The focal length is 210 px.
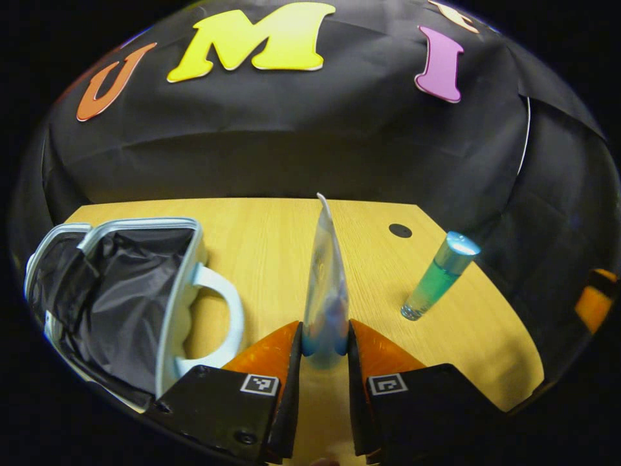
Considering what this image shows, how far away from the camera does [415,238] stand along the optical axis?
378 mm

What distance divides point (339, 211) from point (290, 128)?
22.4 cm

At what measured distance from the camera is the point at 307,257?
30.8 cm

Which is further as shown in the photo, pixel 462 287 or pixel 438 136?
pixel 438 136

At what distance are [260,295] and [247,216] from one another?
20.3 cm

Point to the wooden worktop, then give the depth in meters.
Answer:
(278, 239), 0.341 meters

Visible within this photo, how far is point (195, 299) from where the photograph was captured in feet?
0.738

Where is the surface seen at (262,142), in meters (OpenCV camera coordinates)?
(-0.099, -0.206, 0.367)

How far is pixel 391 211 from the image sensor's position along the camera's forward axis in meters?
0.461

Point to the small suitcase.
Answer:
(123, 291)

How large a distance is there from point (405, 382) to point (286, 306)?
193 mm

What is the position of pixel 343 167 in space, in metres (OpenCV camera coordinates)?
(0.071, -0.164, 0.424)

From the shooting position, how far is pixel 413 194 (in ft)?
1.596

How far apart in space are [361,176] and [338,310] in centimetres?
40.8

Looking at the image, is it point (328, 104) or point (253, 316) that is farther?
point (328, 104)

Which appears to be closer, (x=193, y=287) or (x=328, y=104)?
(x=193, y=287)

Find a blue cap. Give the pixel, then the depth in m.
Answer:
(456, 250), 0.141 m

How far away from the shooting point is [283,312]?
8.87 inches

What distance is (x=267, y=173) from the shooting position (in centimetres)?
41.6

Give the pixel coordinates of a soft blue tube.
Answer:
[325, 291]

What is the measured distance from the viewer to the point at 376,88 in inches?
11.87
